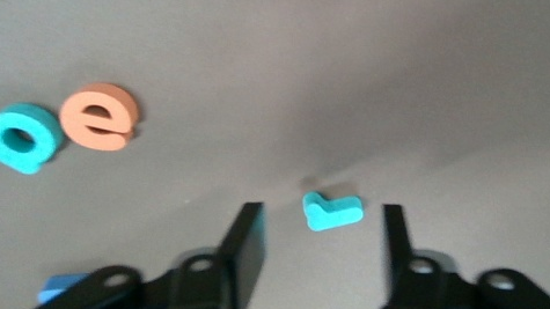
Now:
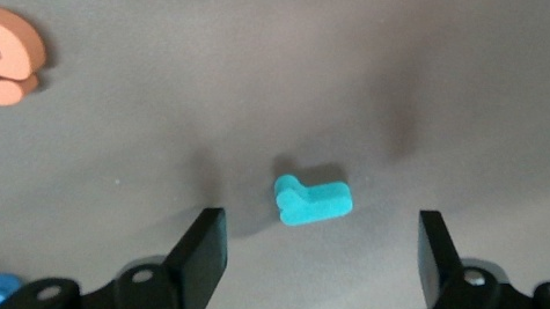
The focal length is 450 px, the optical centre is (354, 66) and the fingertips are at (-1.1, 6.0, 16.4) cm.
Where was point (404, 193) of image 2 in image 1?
[406, 201]
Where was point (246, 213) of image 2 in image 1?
[283, 221]
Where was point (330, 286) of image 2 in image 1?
[350, 279]
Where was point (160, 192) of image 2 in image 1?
[218, 208]
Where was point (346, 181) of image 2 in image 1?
[358, 195]
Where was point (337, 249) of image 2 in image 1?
[354, 249]
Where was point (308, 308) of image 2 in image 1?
[334, 297]
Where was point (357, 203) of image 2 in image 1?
[367, 211]
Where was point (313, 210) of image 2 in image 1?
[332, 219]
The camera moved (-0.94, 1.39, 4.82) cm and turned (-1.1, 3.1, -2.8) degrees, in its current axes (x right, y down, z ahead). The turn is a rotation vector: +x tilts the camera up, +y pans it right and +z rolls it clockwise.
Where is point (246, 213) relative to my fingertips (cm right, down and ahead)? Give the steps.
Match in image 1: (283, 221)
Lens distortion: small
With the camera's turn undone = (283, 221) rotated by (1.1, -3.1, 2.8) degrees = (251, 209)
Disparity in x = 251 - 246 = 5 px, too small to triangulate
Depth: about 16.0 cm
Right of the camera = (x - centre x) * depth / focal length = (246 - 354) * 16.0 / 450 = -3.8 cm
Down from the camera = (y - centre y) * depth / focal length = (213 - 66) * 16.0 / 450 = 5.2 cm
Offset = (right, down, depth) - fingertips = (-3.8, 5.2, 16.0) - (-1.1, 6.0, 16.4) = (-2.7, -0.8, -0.4) cm
Between the fingers? maybe
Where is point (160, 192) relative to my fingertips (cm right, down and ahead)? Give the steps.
Match in image 1: (218, 208)
Lens distortion: small
With the camera's turn undone = (218, 208) rotated by (1.1, -3.1, 2.8) degrees = (185, 194)
Disparity in x = 185 - 160 = 25 px
Pixels from centre = 185 - 354 = -169 px
Depth = (focal length * move right - pixels from centre * move ahead) / disparity = (450 * (-0.94) - (-169) * 4.82) / 25 = (-423 - (-814.58)) / 25 = 391.58 / 25 = 15.7 cm
Right of the camera = (x - centre x) * depth / focal length = (160 - 354) * 15.7 / 450 = -6.8 cm
Down from the camera = (y - centre y) * depth / focal length = (192 - 66) * 15.7 / 450 = 4.4 cm
Offset = (right, down, depth) - fingertips = (-6.8, 4.4, 15.7) - (-1.1, 6.0, 16.4) = (-5.7, -1.6, -0.7) cm
Between the fingers? no
